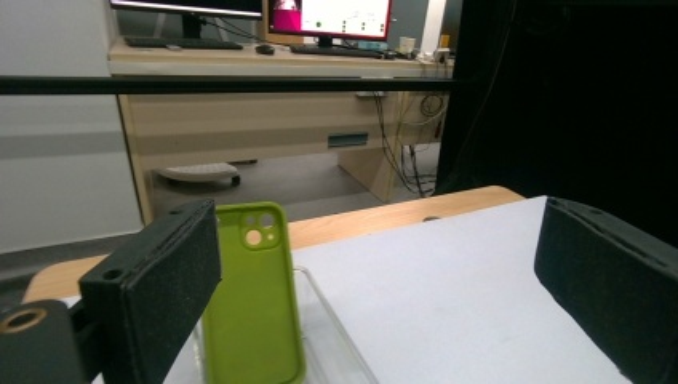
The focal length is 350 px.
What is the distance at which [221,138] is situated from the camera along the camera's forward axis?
1.40 metres

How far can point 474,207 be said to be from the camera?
65.0 cm

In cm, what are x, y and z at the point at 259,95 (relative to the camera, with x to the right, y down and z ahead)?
(-31.9, -38.6, 138.3)

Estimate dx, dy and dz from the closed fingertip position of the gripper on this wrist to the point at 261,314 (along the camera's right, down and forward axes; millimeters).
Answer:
(-74, 93, 170)

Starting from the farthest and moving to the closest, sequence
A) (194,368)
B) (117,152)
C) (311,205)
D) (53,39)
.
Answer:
(311,205)
(117,152)
(53,39)
(194,368)

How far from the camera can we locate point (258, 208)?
0.977ft

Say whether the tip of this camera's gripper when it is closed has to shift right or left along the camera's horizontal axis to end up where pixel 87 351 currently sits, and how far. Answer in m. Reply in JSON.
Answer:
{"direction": "left", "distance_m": 0.049}

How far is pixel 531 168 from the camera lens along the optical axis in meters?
1.50

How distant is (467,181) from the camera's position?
1.62 meters

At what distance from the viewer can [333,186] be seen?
2039 mm

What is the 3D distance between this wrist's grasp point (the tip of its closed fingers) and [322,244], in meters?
0.36

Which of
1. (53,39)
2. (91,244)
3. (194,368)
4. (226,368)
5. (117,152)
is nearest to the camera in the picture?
(226,368)

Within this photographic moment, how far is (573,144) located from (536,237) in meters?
1.01

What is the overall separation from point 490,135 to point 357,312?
1.37 metres

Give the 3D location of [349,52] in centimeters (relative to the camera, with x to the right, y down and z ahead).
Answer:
(4.7, -68.8, 170.4)

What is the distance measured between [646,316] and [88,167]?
1476 millimetres

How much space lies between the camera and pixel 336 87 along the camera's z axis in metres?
1.17

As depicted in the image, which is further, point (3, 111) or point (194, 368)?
point (3, 111)

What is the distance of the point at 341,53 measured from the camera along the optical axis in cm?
162.4

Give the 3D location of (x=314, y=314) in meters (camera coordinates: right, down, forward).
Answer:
(-0.026, 0.126, 0.357)

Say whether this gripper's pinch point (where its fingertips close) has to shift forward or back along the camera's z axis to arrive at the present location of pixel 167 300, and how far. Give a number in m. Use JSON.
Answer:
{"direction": "back", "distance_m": 0.046}

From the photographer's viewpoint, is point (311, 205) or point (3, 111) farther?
point (311, 205)

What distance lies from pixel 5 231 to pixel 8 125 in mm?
384

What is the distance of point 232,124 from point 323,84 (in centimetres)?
46.1

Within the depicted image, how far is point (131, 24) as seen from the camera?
5.566 ft

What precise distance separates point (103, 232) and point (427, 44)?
3.37m
